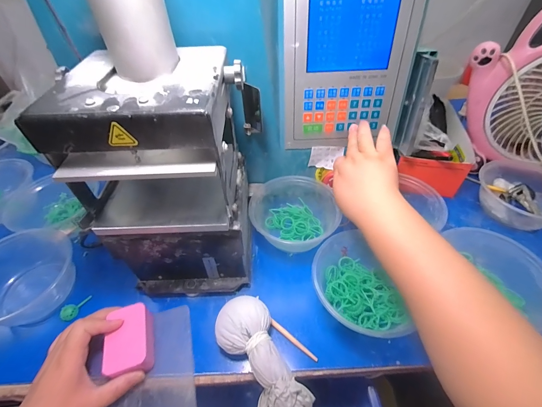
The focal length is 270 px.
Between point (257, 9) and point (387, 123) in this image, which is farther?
point (387, 123)

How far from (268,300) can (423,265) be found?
20.3 centimetres

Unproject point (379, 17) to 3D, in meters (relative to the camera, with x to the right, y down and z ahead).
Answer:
(0.128, -0.219, 0.324)

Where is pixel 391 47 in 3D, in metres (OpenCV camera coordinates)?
(0.150, -0.194, 0.340)

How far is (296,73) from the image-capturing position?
14.02 inches

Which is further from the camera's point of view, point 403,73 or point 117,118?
point 403,73

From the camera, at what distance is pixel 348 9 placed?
12.55 inches

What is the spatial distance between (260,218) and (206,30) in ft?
0.844

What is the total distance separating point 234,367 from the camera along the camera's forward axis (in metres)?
0.317

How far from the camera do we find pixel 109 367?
0.950 ft

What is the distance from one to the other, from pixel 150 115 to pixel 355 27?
0.274 metres

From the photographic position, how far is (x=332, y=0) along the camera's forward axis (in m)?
0.314

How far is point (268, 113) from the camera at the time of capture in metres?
0.380

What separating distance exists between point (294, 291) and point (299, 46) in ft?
1.037

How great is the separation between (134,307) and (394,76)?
0.439 m

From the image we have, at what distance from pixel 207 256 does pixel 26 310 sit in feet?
0.812

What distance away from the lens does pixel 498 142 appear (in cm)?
47.9

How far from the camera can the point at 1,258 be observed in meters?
0.381

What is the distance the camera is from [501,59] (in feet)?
1.380

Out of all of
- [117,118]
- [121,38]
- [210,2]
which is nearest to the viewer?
[117,118]

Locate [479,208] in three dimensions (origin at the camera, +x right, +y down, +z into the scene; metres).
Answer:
(0.356, 0.009, 0.469)

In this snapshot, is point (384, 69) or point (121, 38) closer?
point (121, 38)

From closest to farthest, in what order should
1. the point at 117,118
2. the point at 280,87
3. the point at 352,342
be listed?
the point at 117,118, the point at 352,342, the point at 280,87
